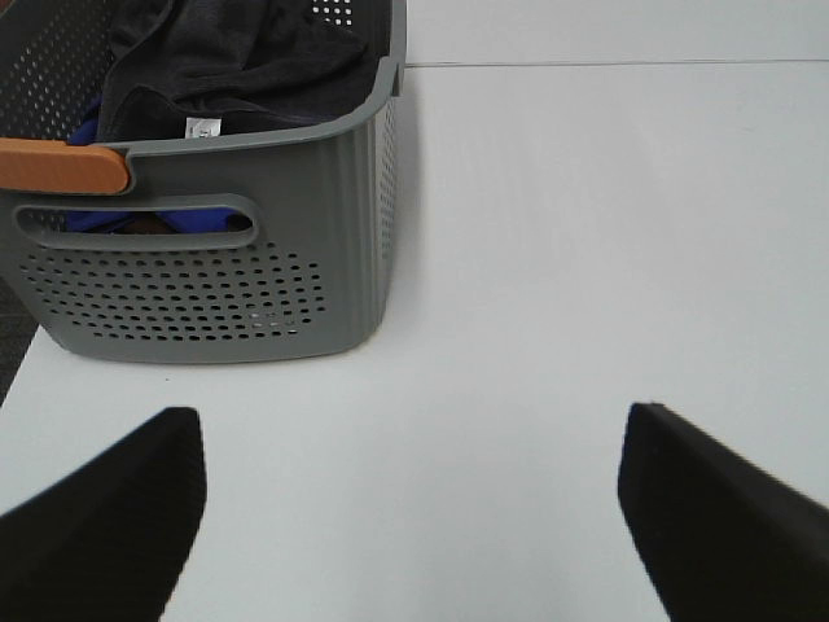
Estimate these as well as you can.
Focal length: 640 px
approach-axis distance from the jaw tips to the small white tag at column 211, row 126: 36.5 centimeters
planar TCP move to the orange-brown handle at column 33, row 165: 16.7 centimeters left; 1.9 centimeters up
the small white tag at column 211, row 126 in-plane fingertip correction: 13.7 centimeters left; 1.4 centimeters up
